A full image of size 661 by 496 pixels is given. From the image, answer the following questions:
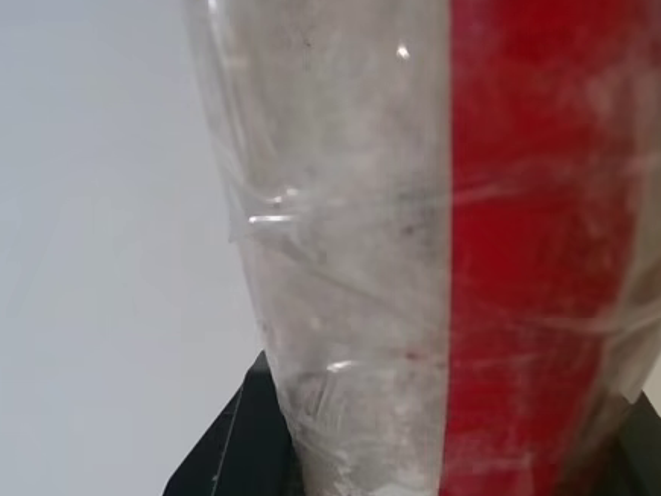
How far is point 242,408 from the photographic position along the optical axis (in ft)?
0.230

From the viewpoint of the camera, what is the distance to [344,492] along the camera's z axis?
0.067m

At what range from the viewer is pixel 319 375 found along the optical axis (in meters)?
0.063

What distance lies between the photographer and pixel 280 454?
0.213ft

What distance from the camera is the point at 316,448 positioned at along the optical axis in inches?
2.60

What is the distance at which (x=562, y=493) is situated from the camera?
64 millimetres

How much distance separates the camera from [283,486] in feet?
0.206
